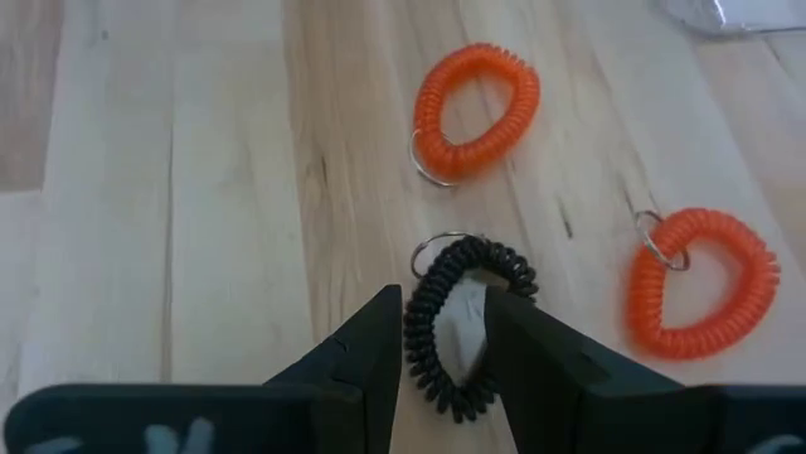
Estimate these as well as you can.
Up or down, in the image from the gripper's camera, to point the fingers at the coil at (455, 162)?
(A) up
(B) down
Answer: A
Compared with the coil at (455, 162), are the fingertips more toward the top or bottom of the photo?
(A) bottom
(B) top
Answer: A
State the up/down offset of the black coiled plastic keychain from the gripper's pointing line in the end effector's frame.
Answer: up: 0.2 centimeters
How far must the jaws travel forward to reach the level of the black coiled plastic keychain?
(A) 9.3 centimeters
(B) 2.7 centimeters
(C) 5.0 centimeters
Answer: B
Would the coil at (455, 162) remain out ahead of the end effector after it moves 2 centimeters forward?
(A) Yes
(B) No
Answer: A
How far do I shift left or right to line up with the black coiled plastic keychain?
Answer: right: 1.1 centimeters
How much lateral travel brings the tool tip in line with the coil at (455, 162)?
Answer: right: 0.7 centimeters
